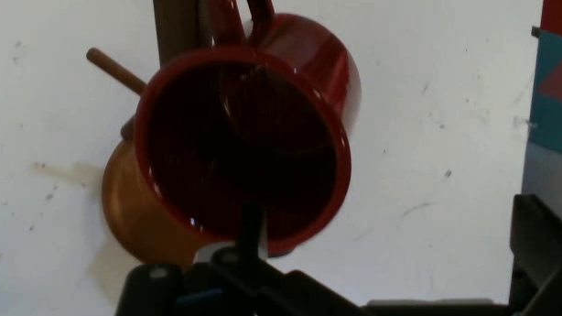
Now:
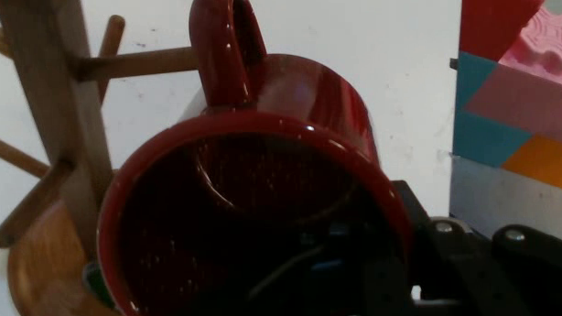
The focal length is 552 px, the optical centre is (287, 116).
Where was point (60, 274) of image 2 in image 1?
[149, 200]
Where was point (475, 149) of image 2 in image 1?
[544, 133]
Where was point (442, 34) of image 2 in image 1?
[525, 2]
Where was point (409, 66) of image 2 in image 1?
[489, 32]
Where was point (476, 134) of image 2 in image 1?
[546, 116]
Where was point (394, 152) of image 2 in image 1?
[470, 115]
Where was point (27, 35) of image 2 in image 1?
out of view
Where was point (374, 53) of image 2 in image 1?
[454, 17]
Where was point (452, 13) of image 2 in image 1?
out of view
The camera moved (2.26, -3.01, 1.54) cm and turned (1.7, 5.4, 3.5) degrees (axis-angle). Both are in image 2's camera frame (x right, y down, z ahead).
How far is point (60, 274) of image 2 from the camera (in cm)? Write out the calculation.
Same point in image 1: (149, 200)
Lens distortion: small
With the camera's turn undone = (149, 200) rotated by (-1.7, -5.4, -3.5) degrees = (98, 230)
Parallax in y = 230 - 274 = -44 px
Pixels from centre = 230 - 116 = 114 px
Depth = (focal length * move down - pixels from centre * move ahead) / parallax = (552 * (-3.01) - 114 * 1.54) / (-44) = (-1661.52 - 175.56) / (-44) = -1837.08 / (-44) = 41.8 cm
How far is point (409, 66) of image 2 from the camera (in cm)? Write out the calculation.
Same point in image 1: (489, 32)
Lens distortion: small
With the camera's turn undone = (489, 32) rotated by (-1.7, -5.4, -3.5) degrees = (426, 41)
Parallax in y = 41 - 66 = -25 px
Pixels from centre = 41 - 116 = -75 px
Depth = (focal length * move down - pixels from centre * move ahead) / parallax = (552 * (-3.01) - (-75) * 1.54) / (-25) = (-1661.52 - (-115.5)) / (-25) = -1546.02 / (-25) = 61.8 cm
